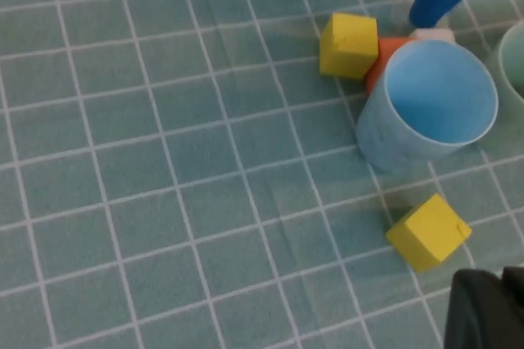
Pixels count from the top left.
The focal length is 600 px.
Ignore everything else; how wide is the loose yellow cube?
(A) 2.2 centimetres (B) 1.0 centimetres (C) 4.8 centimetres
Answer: C
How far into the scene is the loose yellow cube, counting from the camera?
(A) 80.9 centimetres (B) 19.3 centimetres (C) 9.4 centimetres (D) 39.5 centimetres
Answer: D
